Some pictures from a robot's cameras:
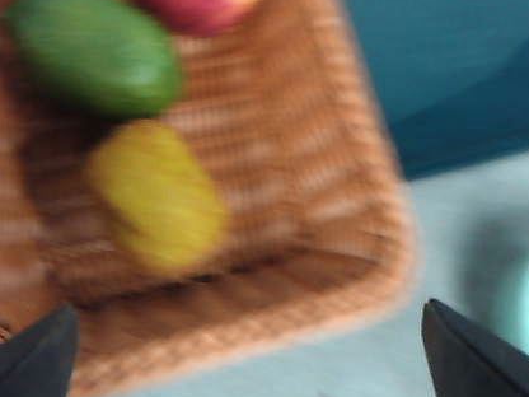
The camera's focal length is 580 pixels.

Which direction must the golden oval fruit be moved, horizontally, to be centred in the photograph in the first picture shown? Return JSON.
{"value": "right"}
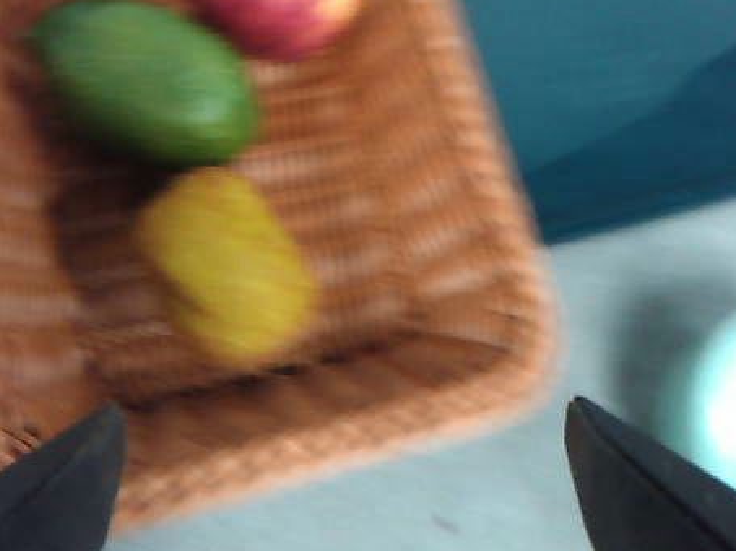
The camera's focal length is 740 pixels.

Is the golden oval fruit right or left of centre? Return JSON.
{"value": "left"}
